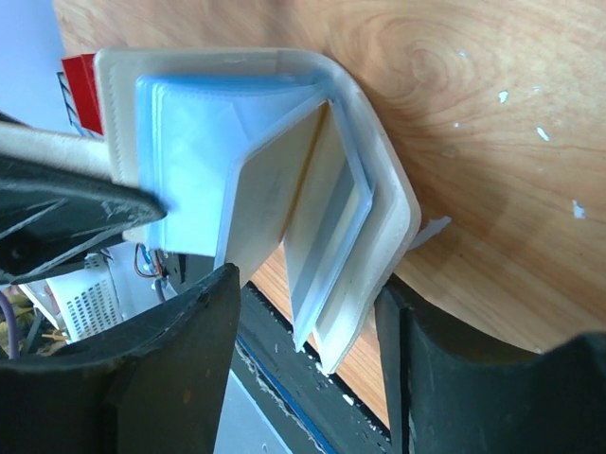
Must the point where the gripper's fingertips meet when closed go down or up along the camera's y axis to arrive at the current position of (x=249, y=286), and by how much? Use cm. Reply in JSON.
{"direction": "down", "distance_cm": 2.4}

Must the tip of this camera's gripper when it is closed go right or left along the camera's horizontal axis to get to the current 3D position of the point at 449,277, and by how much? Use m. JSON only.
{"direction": "right", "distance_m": 0.049}

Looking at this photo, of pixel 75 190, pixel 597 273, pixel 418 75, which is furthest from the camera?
pixel 75 190

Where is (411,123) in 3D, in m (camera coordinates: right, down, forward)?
(0.036, -0.034, 0.131)

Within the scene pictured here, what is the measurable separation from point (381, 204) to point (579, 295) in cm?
5.8

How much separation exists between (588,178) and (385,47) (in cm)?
7.2

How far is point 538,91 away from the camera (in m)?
0.10

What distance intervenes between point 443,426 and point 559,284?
65 millimetres

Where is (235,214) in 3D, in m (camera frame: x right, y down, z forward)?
(-0.022, -0.004, 0.135)

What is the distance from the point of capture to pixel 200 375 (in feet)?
0.34

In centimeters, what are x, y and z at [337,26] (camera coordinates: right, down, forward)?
(1.2, -7.1, 14.3)

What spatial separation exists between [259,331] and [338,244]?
0.579ft

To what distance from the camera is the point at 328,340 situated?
0.514 ft

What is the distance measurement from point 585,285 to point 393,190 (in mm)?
56

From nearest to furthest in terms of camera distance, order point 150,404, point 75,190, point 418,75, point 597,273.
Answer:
1. point 150,404
2. point 597,273
3. point 418,75
4. point 75,190

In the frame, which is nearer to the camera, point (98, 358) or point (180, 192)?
point (98, 358)

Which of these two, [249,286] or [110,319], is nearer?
[249,286]

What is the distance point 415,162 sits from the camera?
0.13 m

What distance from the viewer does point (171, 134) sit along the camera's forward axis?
0.467 ft

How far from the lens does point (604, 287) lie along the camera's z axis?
98 millimetres

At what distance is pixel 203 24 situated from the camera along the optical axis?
0.22m

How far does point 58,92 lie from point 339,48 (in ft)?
2.00

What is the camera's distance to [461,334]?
8.3cm

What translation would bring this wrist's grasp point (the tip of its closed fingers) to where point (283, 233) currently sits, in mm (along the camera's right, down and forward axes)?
(-10, -14, 37)

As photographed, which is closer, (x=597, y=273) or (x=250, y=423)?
(x=597, y=273)

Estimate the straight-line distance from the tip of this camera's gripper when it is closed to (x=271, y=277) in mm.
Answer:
105

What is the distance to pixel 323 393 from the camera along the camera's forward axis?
0.807 feet
